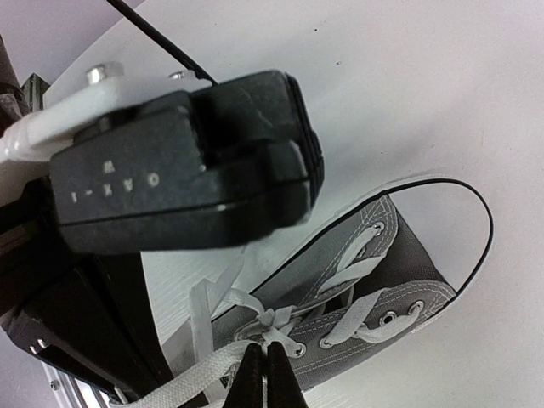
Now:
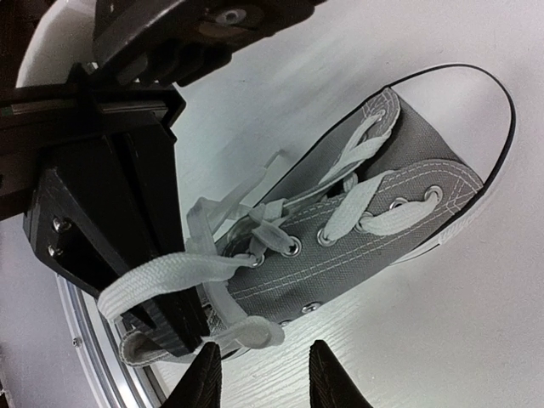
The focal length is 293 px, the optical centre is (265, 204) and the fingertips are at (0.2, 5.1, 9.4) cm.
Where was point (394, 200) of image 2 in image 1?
[386, 313]
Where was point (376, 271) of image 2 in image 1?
[362, 361]
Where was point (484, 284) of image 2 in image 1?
[444, 359]
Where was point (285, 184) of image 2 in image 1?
[282, 276]
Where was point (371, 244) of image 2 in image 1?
[362, 345]
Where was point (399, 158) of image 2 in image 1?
[392, 275]
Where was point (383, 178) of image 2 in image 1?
[379, 296]
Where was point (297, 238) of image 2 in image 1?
[303, 344]
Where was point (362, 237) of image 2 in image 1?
[355, 341]
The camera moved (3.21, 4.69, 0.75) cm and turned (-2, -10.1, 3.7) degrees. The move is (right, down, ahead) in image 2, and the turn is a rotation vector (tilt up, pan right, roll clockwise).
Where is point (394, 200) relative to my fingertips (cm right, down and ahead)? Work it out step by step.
Match in image 1: (386, 313)
Lens distortion: too large to triangulate
Depth ≈ 11.1 cm
Right of the camera ≈ 5.2 cm
Down from the camera ≈ -0.2 cm
From the fingertips = (right, down, depth) - fingertips = (5.2, -0.2, 11.1) - (0.2, 5.1, 9.4) = (5.0, -5.3, 1.7) cm
If I closed now, would that point be between the fingertips? no
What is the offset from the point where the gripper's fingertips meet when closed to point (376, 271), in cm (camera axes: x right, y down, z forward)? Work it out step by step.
Match in image 1: (362, 361)
Lens distortion: too large to triangulate
Depth ≈ 12.2 cm
Right of the camera ≈ 5.0 cm
Down from the camera ≈ 3.0 cm
From the fingertips = (right, down, depth) - fingertips = (5.0, 3.0, 12.2) - (0.2, 5.1, 9.4) = (4.8, -2.1, 2.8) cm
If I closed now, would that point be between the fingertips? no
